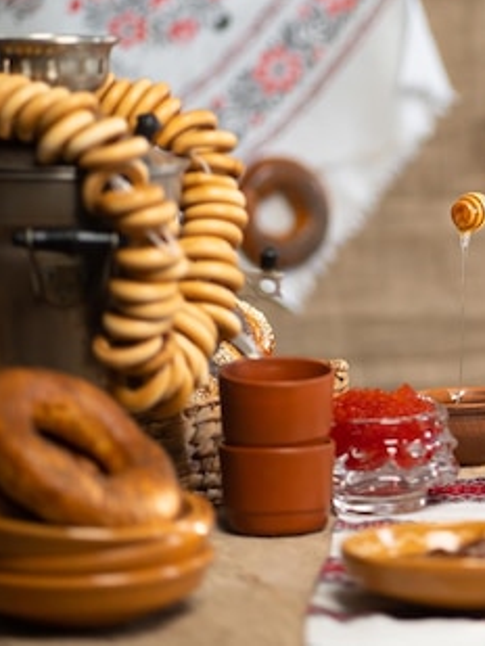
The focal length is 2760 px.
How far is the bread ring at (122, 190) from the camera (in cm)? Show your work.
Edges: (81, 187), (154, 187)
Real size ≈ 4.0 cm
Apparent size = 154 − 81 = 73 px
Distance from the camera = focal length × real size ÷ apparent size = 2760 × 4.0 ÷ 73 = 151.2 cm
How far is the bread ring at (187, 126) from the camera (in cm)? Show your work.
Edges: (159, 133), (219, 126)
Real size ≈ 3.5 cm
Apparent size = √((219 − 159)² + (133 − 126)²) = 60 px
Distance from the camera = focal length × real size ÷ apparent size = 2760 × 3.5 ÷ 60 = 161.0 cm
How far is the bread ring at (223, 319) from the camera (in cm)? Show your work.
Edges: (198, 306), (242, 331)
Real size ≈ 2.9 cm
Apparent size = √((242 − 198)² + (331 − 306)²) = 51 px
Distance from the camera = focal length × real size ÷ apparent size = 2760 × 2.9 ÷ 51 = 156.9 cm
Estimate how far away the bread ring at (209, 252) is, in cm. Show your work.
Edges: (181, 246), (238, 253)
Real size ≈ 3.3 cm
Apparent size = √((238 − 181)² + (253 − 246)²) = 57 px
Distance from the camera = focal length × real size ÷ apparent size = 2760 × 3.3 ÷ 57 = 159.8 cm
